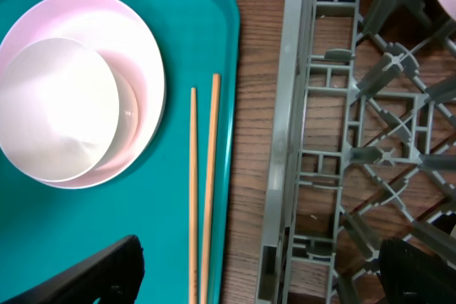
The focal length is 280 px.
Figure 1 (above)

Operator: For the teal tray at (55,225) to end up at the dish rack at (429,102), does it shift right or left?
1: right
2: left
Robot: 1
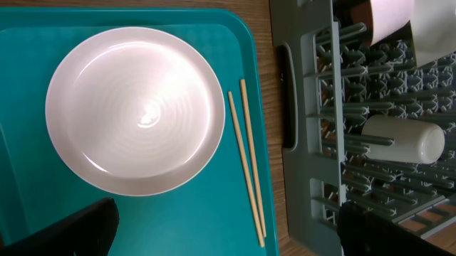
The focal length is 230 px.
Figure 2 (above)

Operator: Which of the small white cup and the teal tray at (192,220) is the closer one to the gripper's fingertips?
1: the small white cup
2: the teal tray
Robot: 2
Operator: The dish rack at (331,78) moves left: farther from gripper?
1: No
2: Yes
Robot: 1
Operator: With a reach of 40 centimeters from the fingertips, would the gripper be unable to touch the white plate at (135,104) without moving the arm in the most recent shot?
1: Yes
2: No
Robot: 2
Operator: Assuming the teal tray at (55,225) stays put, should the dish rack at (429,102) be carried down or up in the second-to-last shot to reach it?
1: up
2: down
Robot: 2
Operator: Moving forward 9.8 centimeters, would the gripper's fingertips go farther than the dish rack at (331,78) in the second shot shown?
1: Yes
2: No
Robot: 2
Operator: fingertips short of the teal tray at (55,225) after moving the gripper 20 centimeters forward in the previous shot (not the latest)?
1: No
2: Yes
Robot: 1
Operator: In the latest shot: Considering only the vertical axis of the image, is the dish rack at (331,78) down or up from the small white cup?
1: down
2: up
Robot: 2
